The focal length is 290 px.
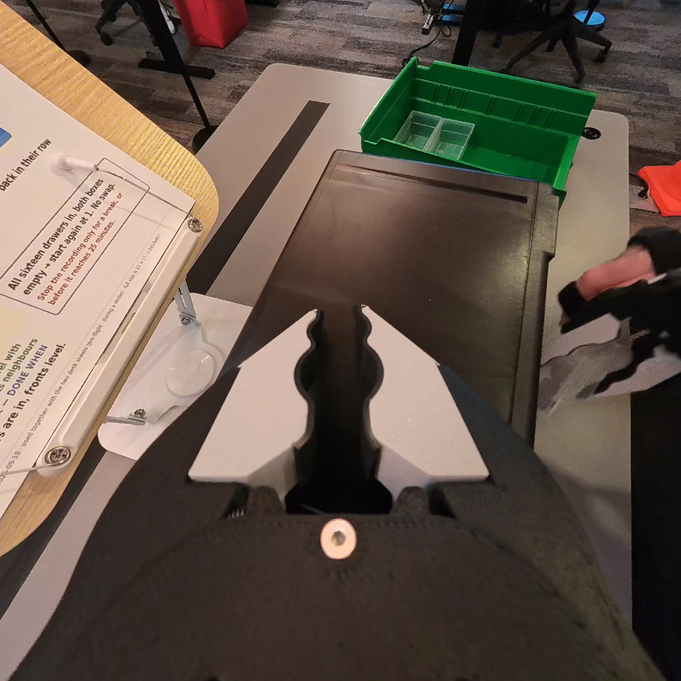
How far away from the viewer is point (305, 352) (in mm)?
101

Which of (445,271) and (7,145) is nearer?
(445,271)

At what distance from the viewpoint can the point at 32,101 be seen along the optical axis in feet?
0.656

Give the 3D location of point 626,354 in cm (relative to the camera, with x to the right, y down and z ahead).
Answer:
(28.5, 1.4, 28.4)

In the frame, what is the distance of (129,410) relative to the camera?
1.180 feet

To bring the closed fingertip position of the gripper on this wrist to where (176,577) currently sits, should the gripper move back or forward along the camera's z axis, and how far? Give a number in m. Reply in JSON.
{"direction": "back", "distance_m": 0.107}

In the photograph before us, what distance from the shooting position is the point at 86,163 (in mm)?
211

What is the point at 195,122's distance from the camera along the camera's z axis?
1.711 metres

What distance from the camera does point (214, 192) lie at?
282 mm

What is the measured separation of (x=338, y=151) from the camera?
0.219 meters

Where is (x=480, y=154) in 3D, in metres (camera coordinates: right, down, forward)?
(0.251, -0.336, 0.515)

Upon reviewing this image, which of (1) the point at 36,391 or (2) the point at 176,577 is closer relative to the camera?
(2) the point at 176,577

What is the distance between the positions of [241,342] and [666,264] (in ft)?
1.114

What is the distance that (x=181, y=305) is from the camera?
355mm

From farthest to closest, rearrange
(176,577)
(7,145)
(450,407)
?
(7,145) > (450,407) > (176,577)

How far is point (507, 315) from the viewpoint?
0.156 m

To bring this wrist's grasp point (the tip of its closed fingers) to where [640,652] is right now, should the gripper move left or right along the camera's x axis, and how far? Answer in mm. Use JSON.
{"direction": "right", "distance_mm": 43}

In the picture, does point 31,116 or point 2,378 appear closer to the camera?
point 2,378

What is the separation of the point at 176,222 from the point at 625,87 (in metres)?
2.714

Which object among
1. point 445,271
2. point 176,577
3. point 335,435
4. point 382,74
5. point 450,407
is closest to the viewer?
point 176,577

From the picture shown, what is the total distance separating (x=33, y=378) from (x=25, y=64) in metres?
0.220

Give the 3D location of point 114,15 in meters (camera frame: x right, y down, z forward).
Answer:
(-1.684, -2.420, 2.124)

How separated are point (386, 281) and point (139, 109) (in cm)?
250.0

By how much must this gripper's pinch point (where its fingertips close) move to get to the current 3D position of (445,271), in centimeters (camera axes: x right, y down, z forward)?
(6.2, -2.5, 1.7)

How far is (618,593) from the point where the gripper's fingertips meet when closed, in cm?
39.0

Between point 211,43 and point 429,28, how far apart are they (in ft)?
5.103

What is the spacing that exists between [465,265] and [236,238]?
405mm
